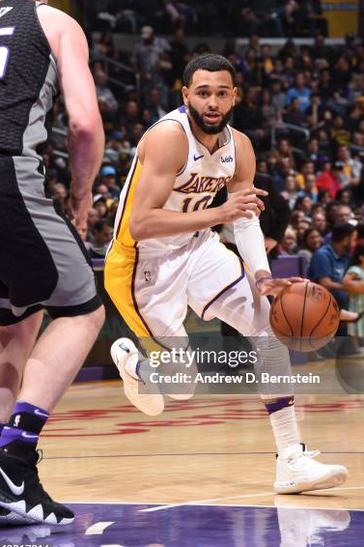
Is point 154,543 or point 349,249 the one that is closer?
point 154,543

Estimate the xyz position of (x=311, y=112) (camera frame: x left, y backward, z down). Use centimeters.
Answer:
(-222, -1887, -276)

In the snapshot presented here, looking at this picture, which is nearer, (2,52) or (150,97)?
(2,52)

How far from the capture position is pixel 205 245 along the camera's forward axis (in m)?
5.40

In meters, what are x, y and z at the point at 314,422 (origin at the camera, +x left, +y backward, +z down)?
(-0.87, -7.21, 0.98)

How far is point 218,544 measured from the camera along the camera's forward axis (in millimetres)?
3597

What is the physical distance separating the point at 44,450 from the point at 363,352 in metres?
5.81

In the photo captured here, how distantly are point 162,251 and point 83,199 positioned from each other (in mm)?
1687

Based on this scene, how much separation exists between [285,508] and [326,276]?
699 cm

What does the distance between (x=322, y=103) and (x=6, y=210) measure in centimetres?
1618

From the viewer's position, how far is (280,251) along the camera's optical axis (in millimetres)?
11630

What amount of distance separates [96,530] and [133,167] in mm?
2119

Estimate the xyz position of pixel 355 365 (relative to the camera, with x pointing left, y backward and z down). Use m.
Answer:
(-1.67, -10.57, 0.89)

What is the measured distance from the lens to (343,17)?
76.4ft

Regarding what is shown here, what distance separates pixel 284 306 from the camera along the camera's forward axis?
5.34 meters

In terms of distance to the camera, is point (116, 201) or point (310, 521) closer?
point (310, 521)

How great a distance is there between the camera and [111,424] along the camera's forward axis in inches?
290

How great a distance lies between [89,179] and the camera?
3.75 meters

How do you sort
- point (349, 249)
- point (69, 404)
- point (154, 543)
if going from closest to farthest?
point (154, 543), point (69, 404), point (349, 249)

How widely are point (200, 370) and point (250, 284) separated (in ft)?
15.8

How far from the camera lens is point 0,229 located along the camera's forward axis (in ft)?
11.9

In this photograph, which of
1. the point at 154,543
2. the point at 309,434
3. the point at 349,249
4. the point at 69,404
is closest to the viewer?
the point at 154,543

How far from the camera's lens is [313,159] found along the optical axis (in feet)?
56.7
